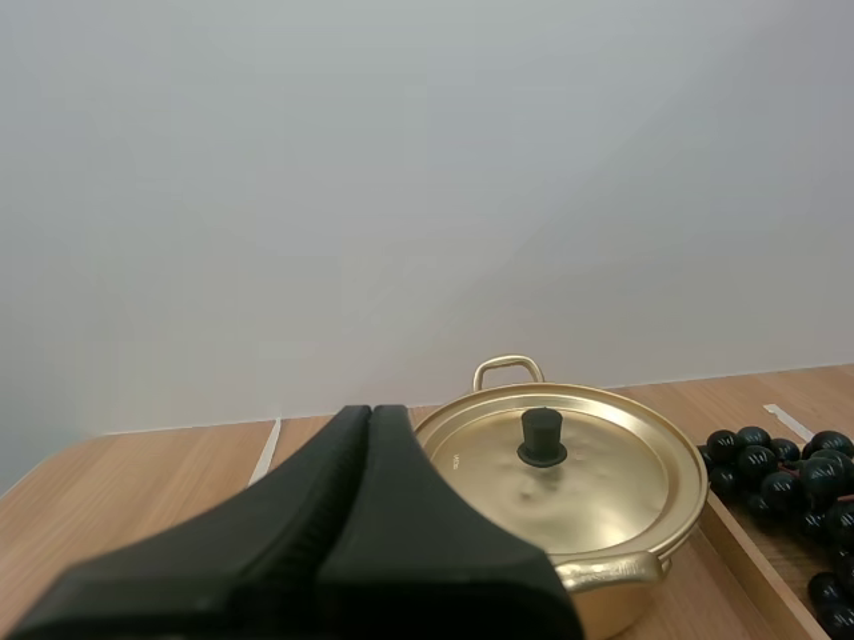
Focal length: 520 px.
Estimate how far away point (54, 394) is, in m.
0.510
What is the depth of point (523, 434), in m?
0.299
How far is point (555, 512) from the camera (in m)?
0.258
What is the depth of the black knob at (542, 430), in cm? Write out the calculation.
Real span ≈ 3.2 cm
Endpoints: (542, 408), (542, 467)
Span in the image = 467 - 408 = 59 px
Depth = focal length × real span / span in the image = 520 × 3.2 / 59 = 28.2 cm
